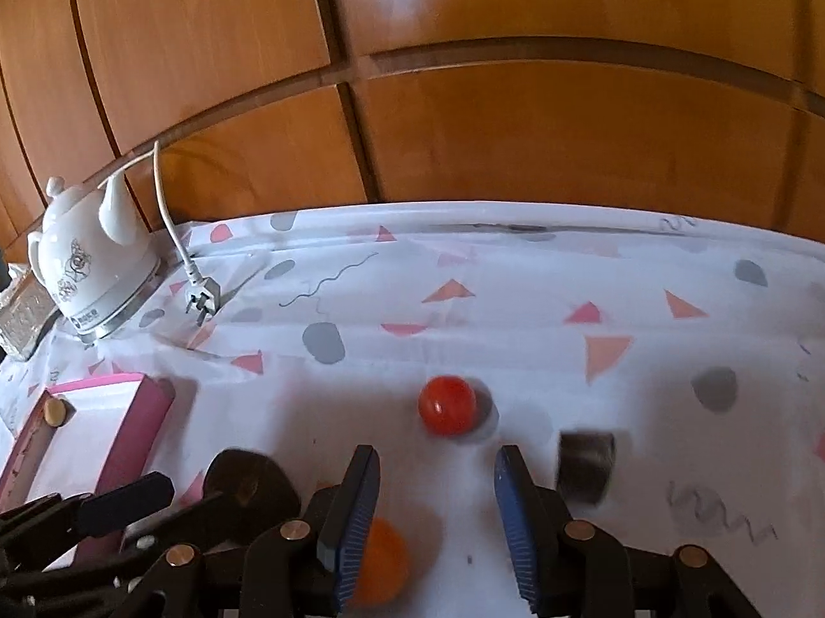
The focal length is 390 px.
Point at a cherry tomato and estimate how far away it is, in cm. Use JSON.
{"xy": [446, 399], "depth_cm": 18.8}
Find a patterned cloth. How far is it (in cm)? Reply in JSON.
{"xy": [768, 382], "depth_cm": 16.5}
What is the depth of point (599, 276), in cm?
25.4
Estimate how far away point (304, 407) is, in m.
0.219
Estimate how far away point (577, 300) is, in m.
0.245
